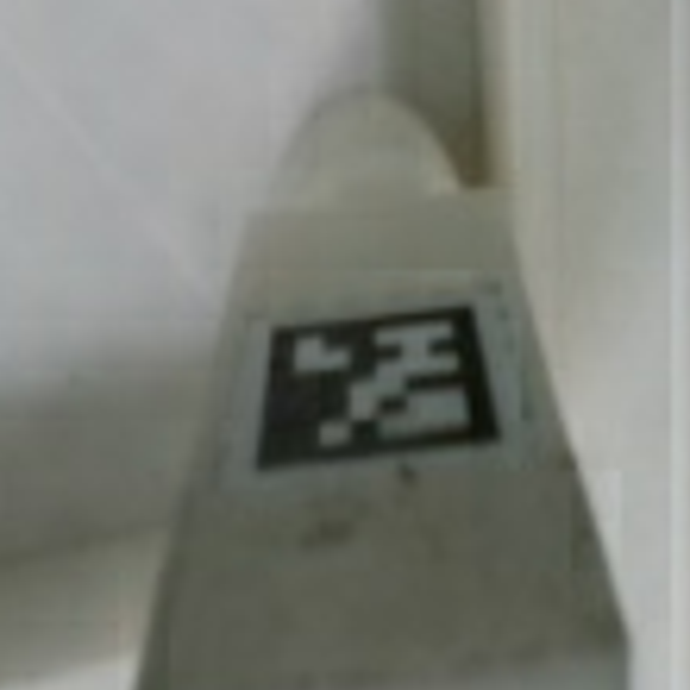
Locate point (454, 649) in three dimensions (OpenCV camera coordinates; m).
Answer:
(0.007, 0.012, 0.066)

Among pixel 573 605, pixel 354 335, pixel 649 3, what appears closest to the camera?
pixel 573 605

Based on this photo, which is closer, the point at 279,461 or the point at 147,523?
the point at 279,461

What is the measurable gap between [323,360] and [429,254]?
0.073 ft

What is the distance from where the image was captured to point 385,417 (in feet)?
0.292

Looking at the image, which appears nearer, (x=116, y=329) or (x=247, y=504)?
(x=247, y=504)

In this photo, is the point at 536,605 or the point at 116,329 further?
the point at 116,329

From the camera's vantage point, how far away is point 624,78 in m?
0.125

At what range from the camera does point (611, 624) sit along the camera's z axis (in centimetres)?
6.6

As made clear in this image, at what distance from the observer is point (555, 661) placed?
65 millimetres

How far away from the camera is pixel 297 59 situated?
14.9 cm

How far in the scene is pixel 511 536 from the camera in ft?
0.242

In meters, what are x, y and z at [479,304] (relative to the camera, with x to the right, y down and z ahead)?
(0.014, -0.002, 0.104)

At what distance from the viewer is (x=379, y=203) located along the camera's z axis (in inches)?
5.07

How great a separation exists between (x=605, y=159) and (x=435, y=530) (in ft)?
0.203

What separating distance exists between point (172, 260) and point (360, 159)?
32mm

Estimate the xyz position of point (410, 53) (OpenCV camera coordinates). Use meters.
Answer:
(0.010, -0.025, 0.149)

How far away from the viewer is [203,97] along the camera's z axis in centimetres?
14.9

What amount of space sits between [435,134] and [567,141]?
2.8 cm

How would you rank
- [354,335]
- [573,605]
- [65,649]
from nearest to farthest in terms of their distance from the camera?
[573,605] < [354,335] < [65,649]

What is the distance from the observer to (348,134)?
0.142 m
